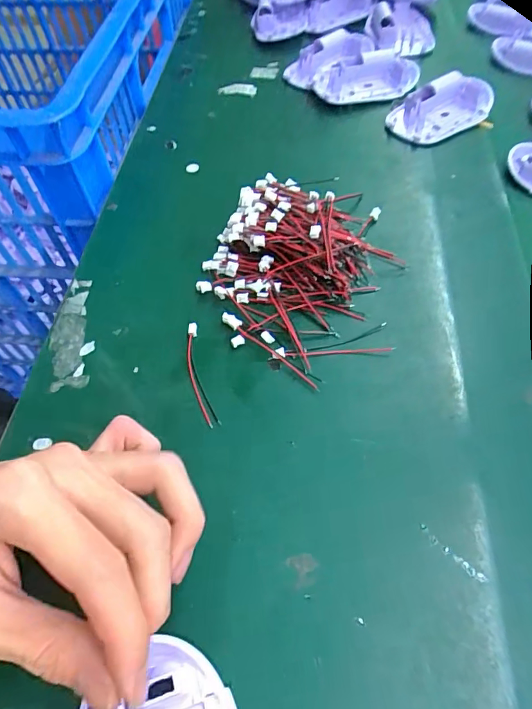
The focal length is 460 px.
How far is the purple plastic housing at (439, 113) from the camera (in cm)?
37.6
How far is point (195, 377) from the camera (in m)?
0.262
